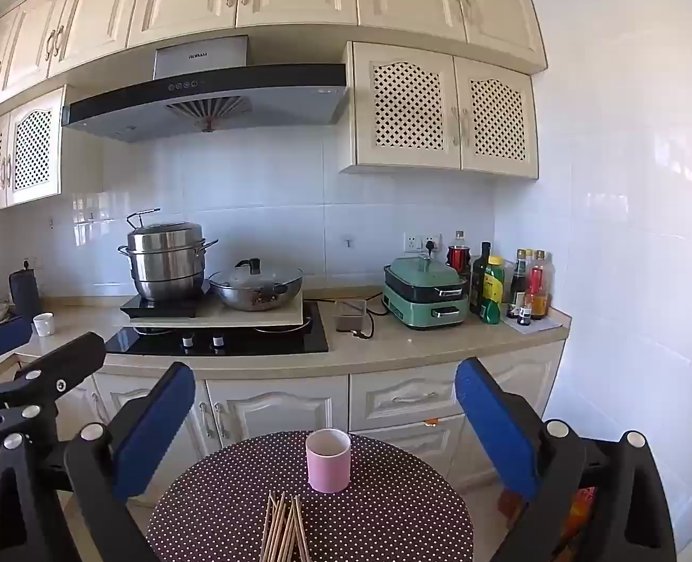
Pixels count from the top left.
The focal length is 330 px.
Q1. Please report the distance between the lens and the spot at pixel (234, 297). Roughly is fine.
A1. 96 centimeters

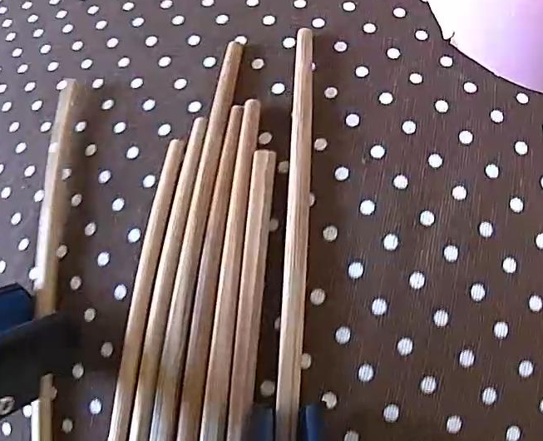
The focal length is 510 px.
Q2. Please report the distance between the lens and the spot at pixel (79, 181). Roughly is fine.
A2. 16 centimeters

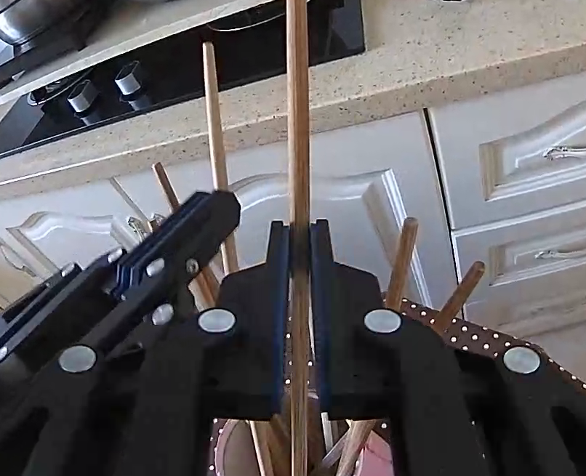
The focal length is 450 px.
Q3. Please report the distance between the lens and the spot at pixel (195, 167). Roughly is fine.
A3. 52 centimeters

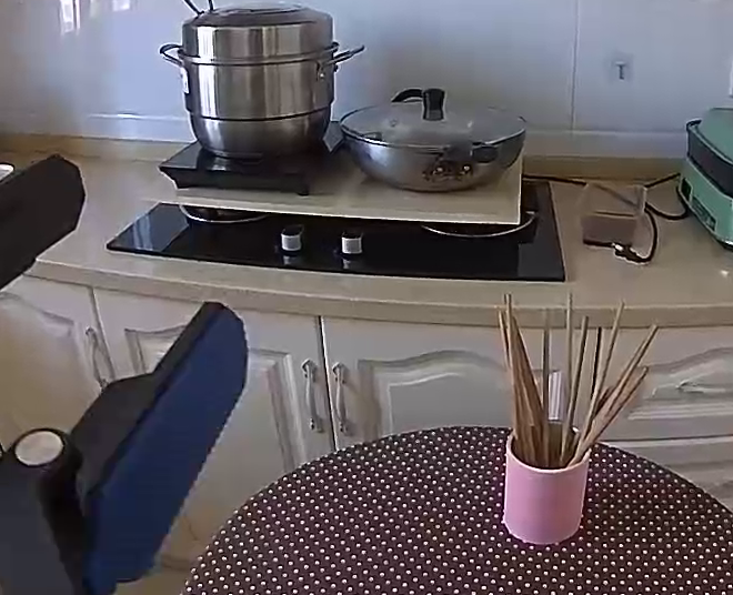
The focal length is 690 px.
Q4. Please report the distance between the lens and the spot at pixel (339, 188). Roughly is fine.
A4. 115 centimeters

